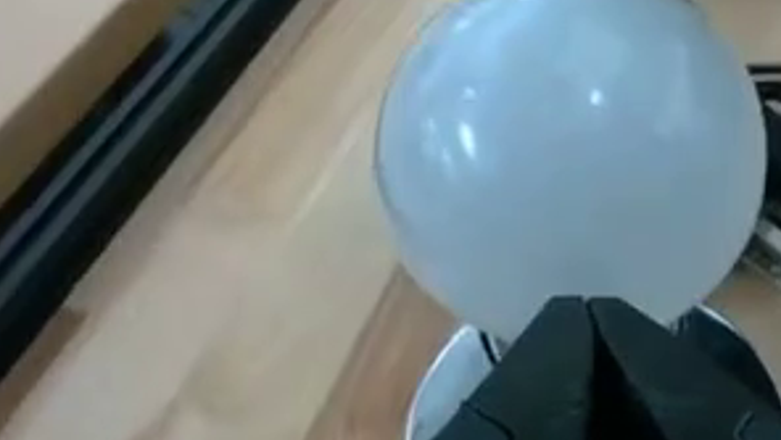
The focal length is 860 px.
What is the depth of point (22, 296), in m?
0.27
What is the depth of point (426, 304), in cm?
26.3
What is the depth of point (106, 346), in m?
0.27
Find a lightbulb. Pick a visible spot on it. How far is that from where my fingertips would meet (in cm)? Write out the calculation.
Where the fingertips would meet: at (588, 334), depth ≈ 11.0 cm
Lightbulb: at (568, 164), depth ≈ 11.1 cm
Forward = object depth - fingertip depth = 11.1 - 11.0 = 0.1 cm
Right of the fingertips ≈ -0.2 cm
Down from the fingertips ≈ -2.2 cm
Total distance = √(forward² + right² + down²) = √(0.1² + (-0.2)² + (-2.2)²) = 2.2 cm
